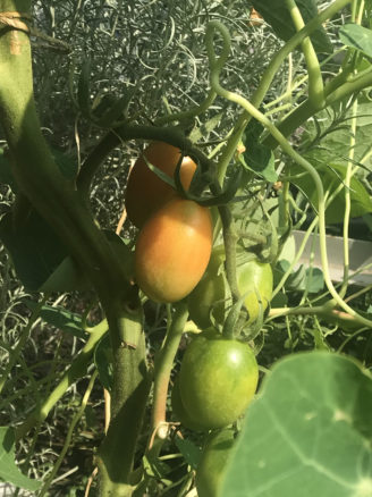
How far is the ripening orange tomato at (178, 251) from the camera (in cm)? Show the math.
Endpoints: (173, 199), (173, 302)
Real size ≈ 6.9 cm
Size in the image = 302 − 199 = 103 px
Focal length ≈ 660 px
Distance = focal length × real size / size in the image = 660 × 6.9 / 103 = 44.2 cm
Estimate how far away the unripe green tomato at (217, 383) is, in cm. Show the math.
Endpoints: (217, 337), (217, 429)
Real size ≈ 6.1 cm
Size in the image = 429 − 337 = 92 px
Distance = focal length × real size / size in the image = 660 × 6.1 / 92 = 43.8 cm
